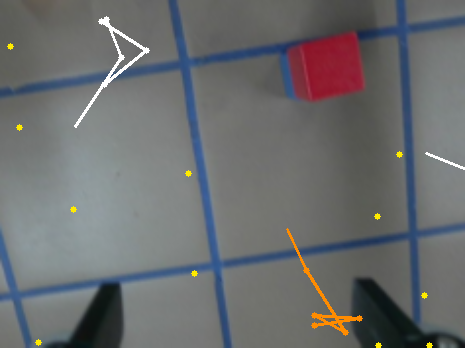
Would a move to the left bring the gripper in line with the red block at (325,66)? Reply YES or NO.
NO.
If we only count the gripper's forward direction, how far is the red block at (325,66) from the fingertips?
About 0.178 metres.
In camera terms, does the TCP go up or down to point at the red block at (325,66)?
Up.
